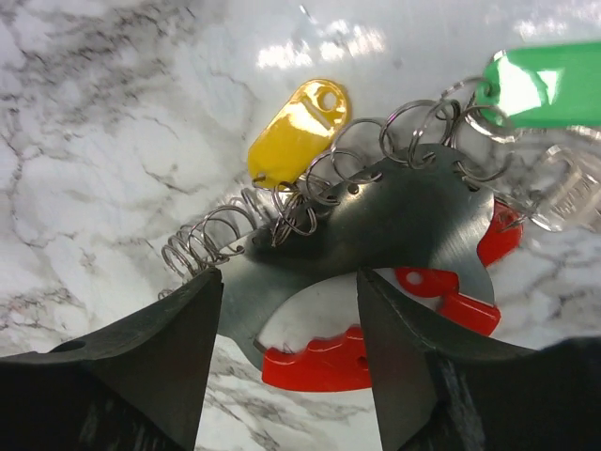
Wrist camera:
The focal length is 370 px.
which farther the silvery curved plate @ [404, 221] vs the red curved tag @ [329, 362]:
The red curved tag
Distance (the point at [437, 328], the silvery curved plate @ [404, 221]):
5.6 cm
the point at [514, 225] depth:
12.2 cm
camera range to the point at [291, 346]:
18.2 cm
